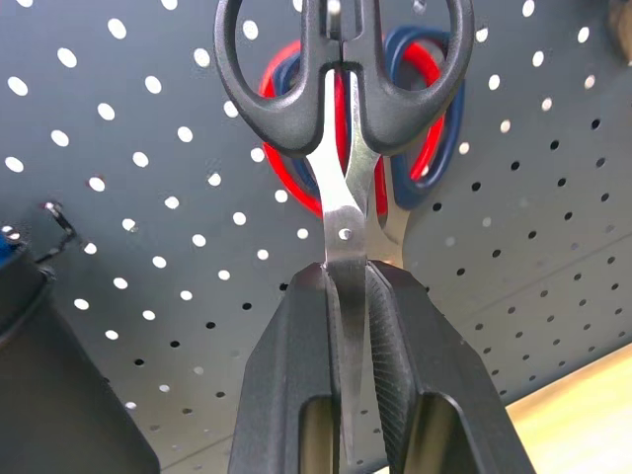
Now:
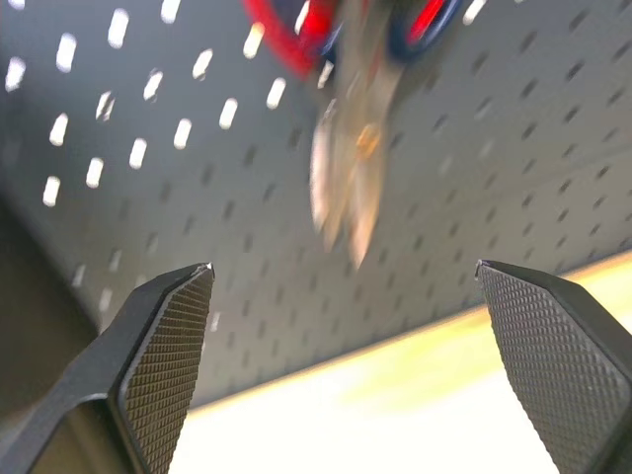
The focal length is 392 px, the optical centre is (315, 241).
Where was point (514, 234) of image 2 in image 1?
[538, 325]
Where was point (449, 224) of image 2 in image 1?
[473, 323]
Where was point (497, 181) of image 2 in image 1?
[511, 279]
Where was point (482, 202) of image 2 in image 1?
[501, 300]
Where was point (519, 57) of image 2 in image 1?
[511, 178]
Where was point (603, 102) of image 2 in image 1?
[595, 203]
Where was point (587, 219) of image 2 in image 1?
[606, 304]
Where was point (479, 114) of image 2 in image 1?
[484, 226]
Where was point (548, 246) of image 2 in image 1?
[574, 332]
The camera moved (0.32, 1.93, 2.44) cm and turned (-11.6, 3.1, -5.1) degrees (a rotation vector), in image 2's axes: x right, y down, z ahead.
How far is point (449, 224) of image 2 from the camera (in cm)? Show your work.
Same point in image 1: (473, 323)
Lens distortion: small
Without the rotation = (473, 323) rotated by (11.6, -3.1, 5.1) degrees = (441, 254)
Shift in y = 254 - 224 = 30 px
Pixels from centre = 254 - 241 = 13 px
Depth = (focal length * move down - pixels from centre * move ahead) / shift = (392 * 1.93 - 13 * 2.44) / 30 = (756.56 - 31.72) / 30 = 724.84 / 30 = 24.2 cm
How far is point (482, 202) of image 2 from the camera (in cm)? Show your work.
Same point in image 1: (501, 300)
Lens distortion: small
Without the rotation = (501, 300) rotated by (11.6, -3.1, 5.1) degrees = (471, 235)
Shift in y = 235 - 202 = 33 px
Pixels from centre = 235 - 241 = -6 px
Depth = (focal length * move down - pixels from centre * move ahead) / shift = (392 * 1.93 - (-6) * 2.44) / 33 = (756.56 - (-14.64)) / 33 = 771.2 / 33 = 23.4 cm
